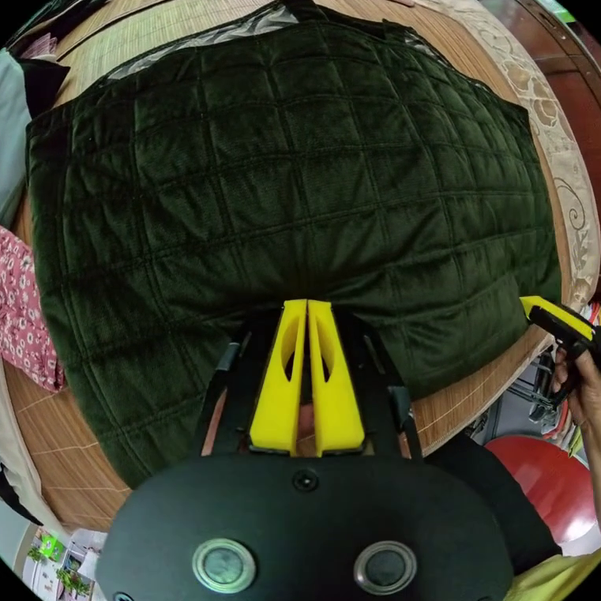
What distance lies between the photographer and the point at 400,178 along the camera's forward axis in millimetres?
132

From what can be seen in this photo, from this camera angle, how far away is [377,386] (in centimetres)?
7.4

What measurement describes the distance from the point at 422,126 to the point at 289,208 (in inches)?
5.31

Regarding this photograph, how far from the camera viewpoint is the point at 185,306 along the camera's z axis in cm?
11.8

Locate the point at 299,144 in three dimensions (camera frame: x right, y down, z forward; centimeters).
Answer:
(-0.1, -9.7, 12.0)

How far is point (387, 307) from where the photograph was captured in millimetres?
139

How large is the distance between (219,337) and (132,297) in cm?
5.7

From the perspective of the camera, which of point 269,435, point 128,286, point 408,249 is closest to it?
point 269,435

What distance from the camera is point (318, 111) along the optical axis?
4.65 inches

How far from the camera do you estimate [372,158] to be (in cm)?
12.8

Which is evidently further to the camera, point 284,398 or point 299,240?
point 299,240

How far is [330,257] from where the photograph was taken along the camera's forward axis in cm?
13.1

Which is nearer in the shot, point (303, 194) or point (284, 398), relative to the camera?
point (284, 398)

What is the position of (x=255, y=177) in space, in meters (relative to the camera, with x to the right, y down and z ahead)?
(-0.026, -0.072, 0.118)

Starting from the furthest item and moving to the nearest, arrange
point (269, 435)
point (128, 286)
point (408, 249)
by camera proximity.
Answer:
point (408, 249) → point (128, 286) → point (269, 435)

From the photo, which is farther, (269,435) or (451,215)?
(451,215)

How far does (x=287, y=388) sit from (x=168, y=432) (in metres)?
0.103

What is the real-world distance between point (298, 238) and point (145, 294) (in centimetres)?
9.5

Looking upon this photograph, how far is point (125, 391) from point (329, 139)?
0.203 meters

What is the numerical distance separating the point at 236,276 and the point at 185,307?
35 millimetres

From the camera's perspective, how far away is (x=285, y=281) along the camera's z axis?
12.9cm

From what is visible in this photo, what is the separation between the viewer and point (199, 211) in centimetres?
11.4

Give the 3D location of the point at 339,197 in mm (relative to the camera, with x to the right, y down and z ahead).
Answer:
(24, -64, 128)
